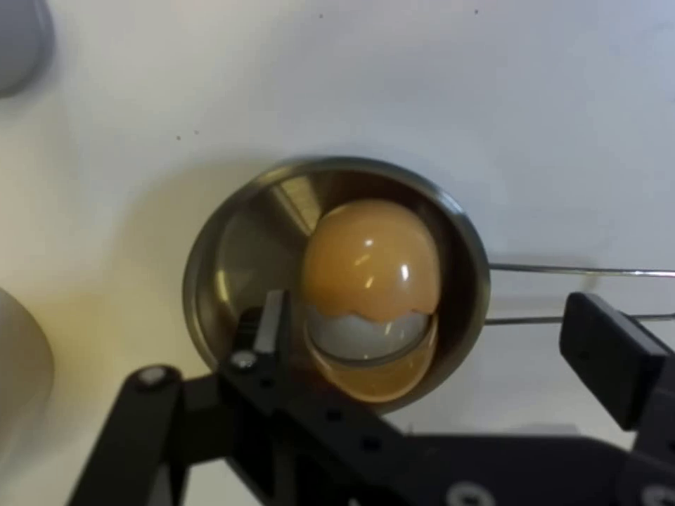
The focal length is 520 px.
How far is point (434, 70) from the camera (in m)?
0.158
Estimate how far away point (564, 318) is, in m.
0.162
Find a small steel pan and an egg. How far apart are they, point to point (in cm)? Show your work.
Small steel pan: at (245, 262), depth ≈ 17.8 cm
Egg: at (370, 276), depth ≈ 15.3 cm
Difference in the image plane ≈ 4.1 cm
Depth difference = 17.8 - 15.3 = 2.5 cm
Straight-line distance = sqrt(difference in the image plane^2 + depth difference^2) = sqrt(4.1^2 + 2.5^2) = 4.8 cm
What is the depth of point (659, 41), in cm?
15.4
